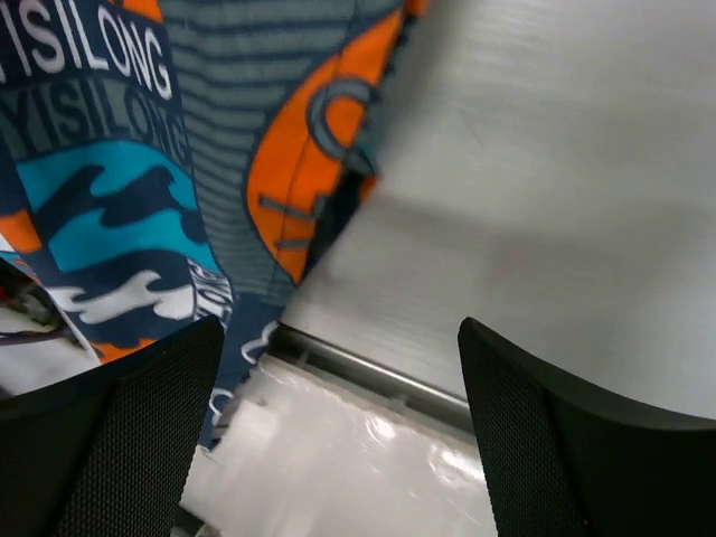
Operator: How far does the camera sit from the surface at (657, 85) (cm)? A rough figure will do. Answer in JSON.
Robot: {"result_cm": 9}
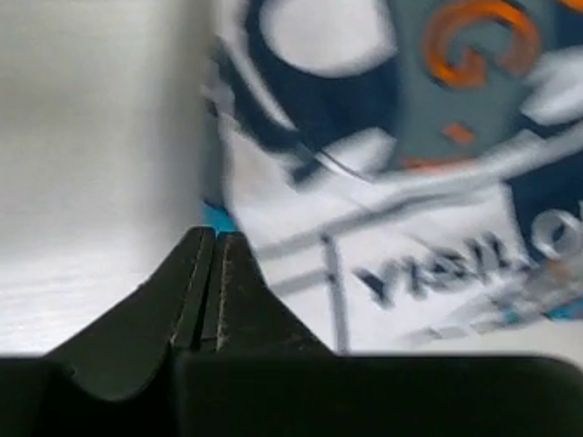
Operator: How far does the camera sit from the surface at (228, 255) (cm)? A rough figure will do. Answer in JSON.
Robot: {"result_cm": 12}
